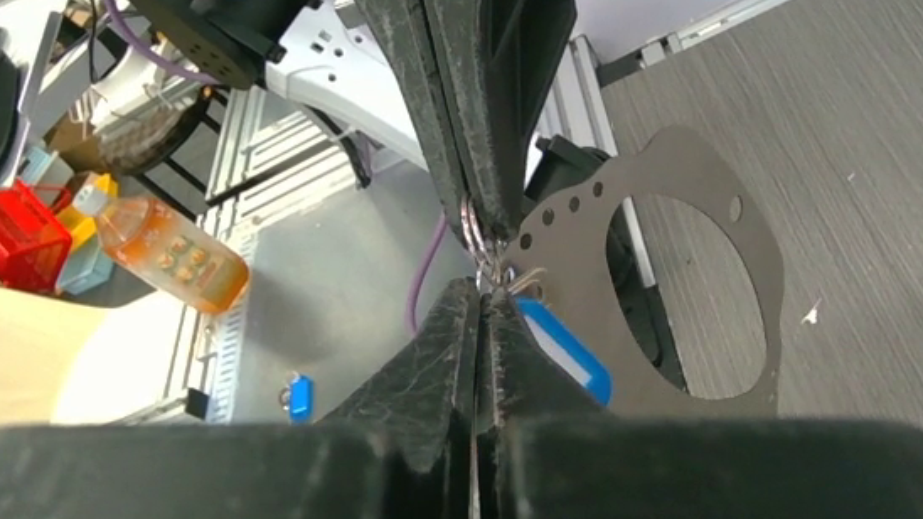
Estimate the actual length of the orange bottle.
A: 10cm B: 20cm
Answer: B
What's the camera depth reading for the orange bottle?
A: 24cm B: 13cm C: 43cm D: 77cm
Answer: D
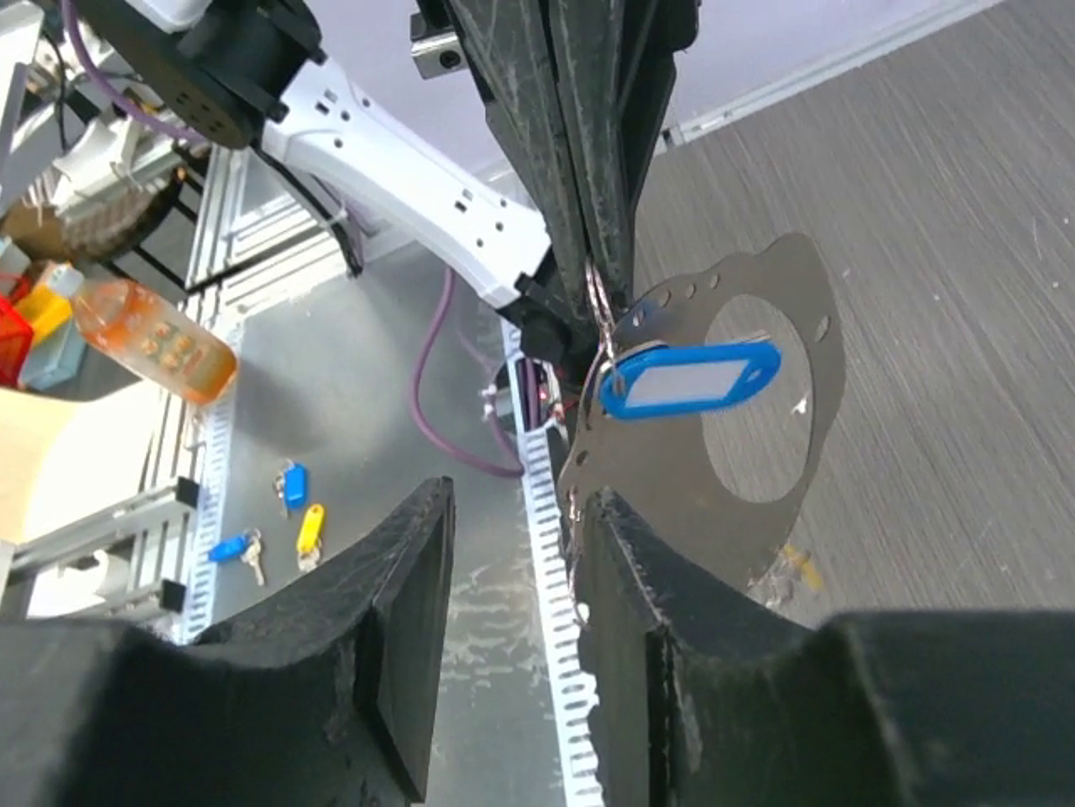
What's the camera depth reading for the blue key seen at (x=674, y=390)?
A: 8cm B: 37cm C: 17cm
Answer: C
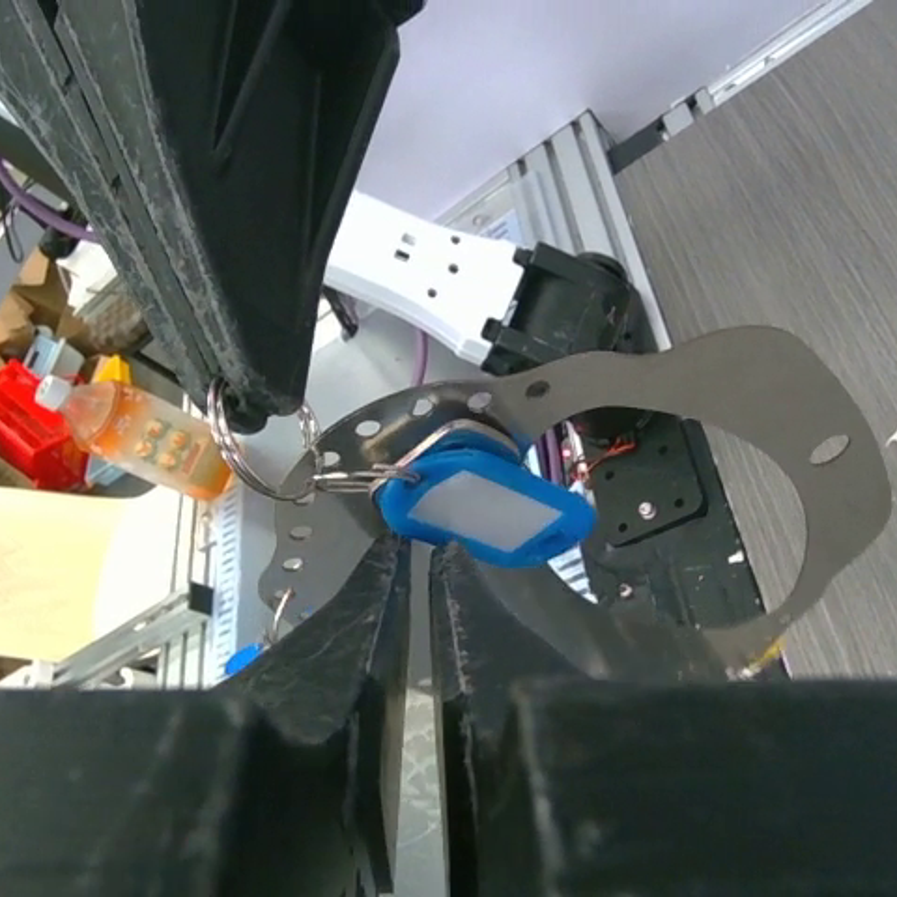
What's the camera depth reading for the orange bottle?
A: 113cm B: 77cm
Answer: B
